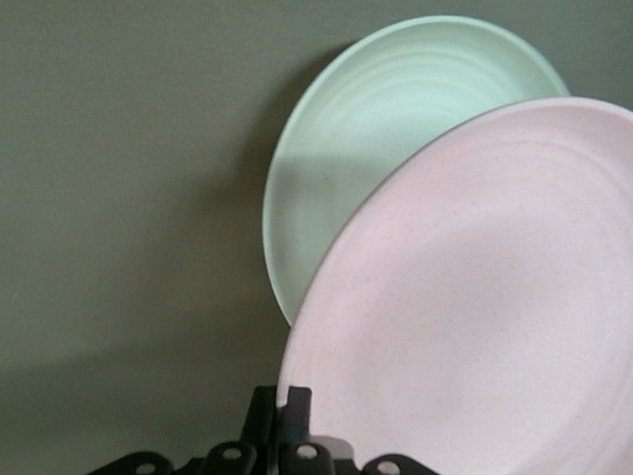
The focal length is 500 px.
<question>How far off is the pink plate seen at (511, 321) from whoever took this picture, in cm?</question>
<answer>18.2 cm</answer>
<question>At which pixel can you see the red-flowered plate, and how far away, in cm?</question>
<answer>not in the image</answer>
